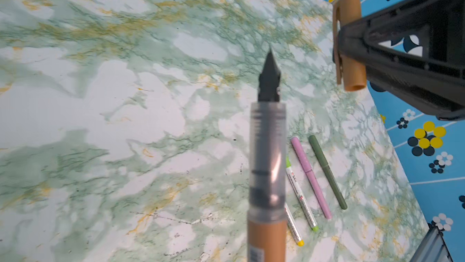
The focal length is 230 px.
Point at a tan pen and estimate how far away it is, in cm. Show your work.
Position in the image: (266, 214)
Edges: (248, 210), (284, 210)
Size in pixels = 284 − 248 = 36 px
Physical size ≈ 1.0 cm
Distance = focal length × physical size ÷ size in pixels = 230 × 1.0 ÷ 36 = 6.4 cm
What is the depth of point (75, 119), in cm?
21.7
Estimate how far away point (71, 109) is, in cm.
21.7
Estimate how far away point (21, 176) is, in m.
0.18
